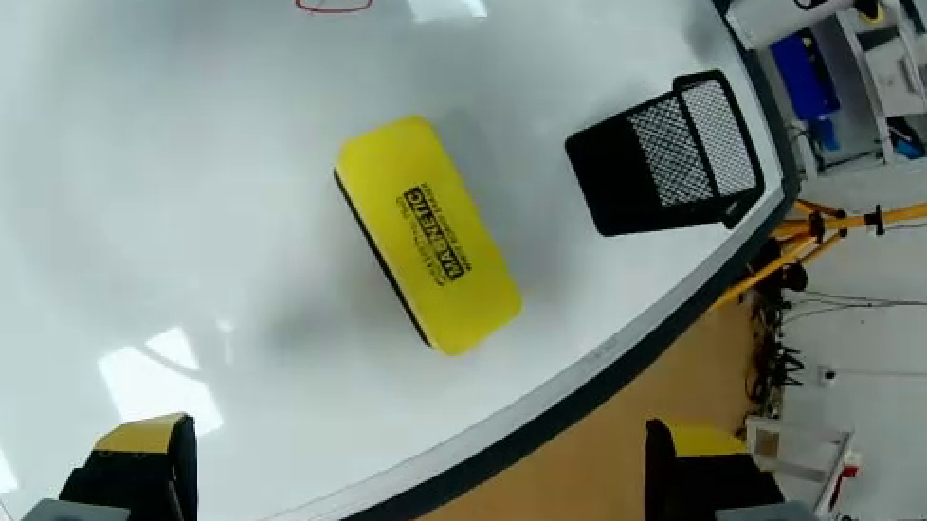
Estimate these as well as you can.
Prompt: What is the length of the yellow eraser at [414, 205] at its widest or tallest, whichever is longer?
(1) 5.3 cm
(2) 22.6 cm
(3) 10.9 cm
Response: 3

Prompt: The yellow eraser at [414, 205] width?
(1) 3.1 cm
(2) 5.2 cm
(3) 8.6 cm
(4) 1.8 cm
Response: 2

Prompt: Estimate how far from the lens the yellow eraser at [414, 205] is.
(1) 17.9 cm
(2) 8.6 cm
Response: 1

